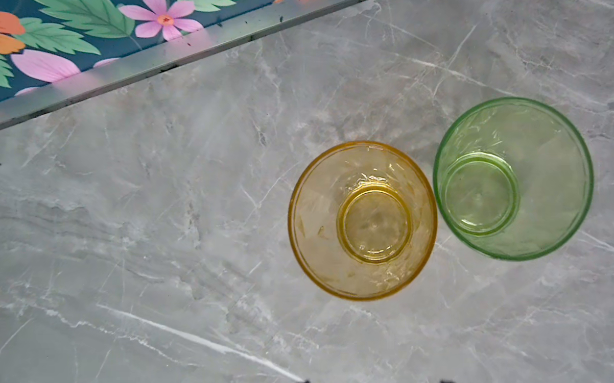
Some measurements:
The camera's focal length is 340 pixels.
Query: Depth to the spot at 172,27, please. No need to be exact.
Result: Depth: 35 centimeters.
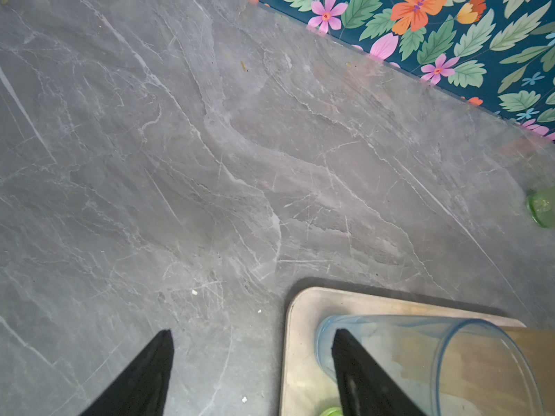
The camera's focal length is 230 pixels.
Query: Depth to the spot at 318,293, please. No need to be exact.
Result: Depth: 27 centimeters.
